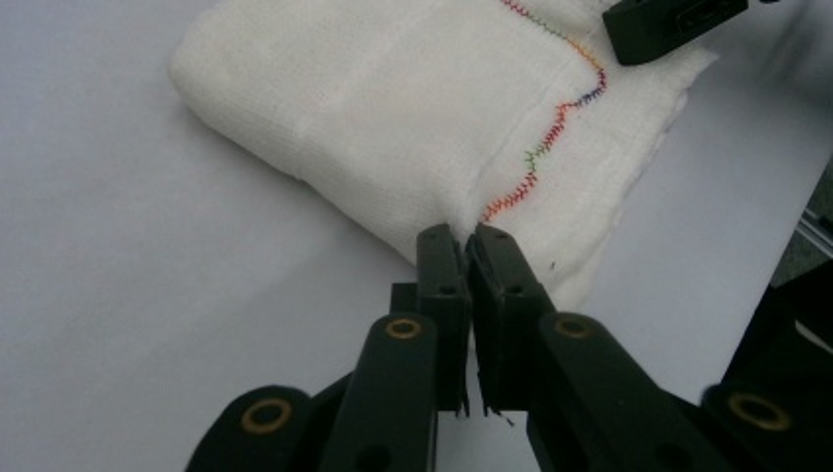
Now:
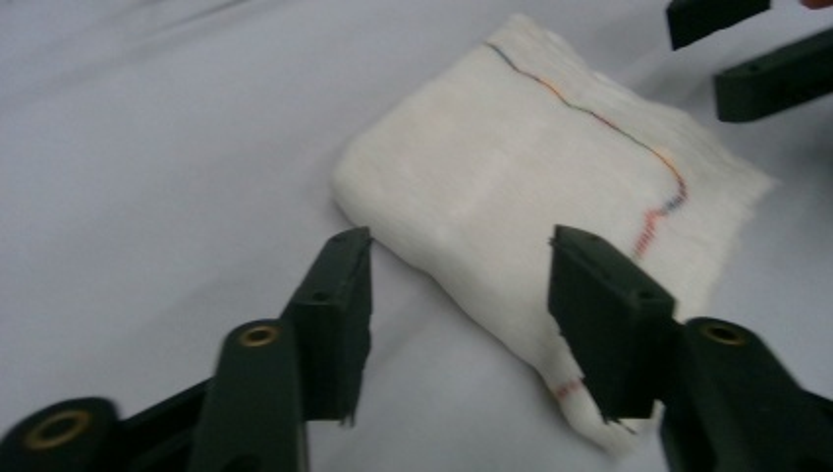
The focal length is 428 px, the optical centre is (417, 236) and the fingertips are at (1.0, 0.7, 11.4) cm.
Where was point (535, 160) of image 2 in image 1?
[425, 43]
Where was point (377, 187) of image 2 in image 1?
[222, 73]
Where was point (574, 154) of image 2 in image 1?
[473, 37]
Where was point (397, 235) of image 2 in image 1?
[252, 130]
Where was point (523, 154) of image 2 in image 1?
[411, 36]
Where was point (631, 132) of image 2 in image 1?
[542, 17]
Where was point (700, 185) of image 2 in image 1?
[623, 73]
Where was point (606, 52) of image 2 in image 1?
out of view
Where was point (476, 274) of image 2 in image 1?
[350, 171]
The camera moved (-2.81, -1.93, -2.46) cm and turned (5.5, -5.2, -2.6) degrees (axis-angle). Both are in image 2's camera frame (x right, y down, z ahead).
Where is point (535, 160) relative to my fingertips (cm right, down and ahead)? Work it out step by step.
In image 1: (425, 43)
Lens distortion: small
Corrected for the turn = (425, 43) rotated by (-5.5, 5.2, 2.6) degrees = (471, 91)
Shift in y = 91 - 160 = -69 px
Pixels from centre = 91 - 236 = -145 px
Depth = (focal length × move down - pixels from centre × move ahead) / shift = (428 × (-1.93) - (-145) × (-2.46)) / (-69) = (-826.04 - 356.7) / (-69) = -1182.74 / (-69) = 17.1 cm
Right of the camera = (x - centre x) × depth / focal length = (535 - 417) × 17.1 / 428 = 4.7 cm
Down from the camera = (y - centre y) × depth / focal length = (160 - 236) × 17.1 / 428 = -3.0 cm
From the fingertips = (right, down, depth) - fingertips = (4.7, -3.0, 17.1) - (1.0, 0.7, 11.4) = (3.7, -3.7, 5.7) cm
Between the fingers? no
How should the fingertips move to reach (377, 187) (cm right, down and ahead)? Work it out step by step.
In image 1: (222, 73)
Lens distortion: small
Corrected for the turn = (222, 73) rotated by (-5.5, 5.2, 2.6) degrees = (278, 116)
Shift in x = 278 - 377 = -99 px
Pixels from centre = 278 - 417 = -139 px
Depth = (focal length × move right - pixels from centre × move ahead) / shift = (428 × (-2.81) - (-139) × (-2.46)) / (-99) = (-1202.68 - 341.94) / (-99) = -1544.62 / (-99) = 15.6 cm
Right of the camera = (x - centre x) × depth / focal length = (377 - 417) × 15.6 / 428 = -1.5 cm
Down from the camera = (y - centre y) × depth / focal length = (187 - 236) × 15.6 / 428 = -1.8 cm
From the fingertips = (right, down, depth) - fingertips = (-1.5, -1.8, 15.6) - (1.0, 0.7, 11.4) = (-2.5, -2.5, 4.2) cm
Between the fingers? no
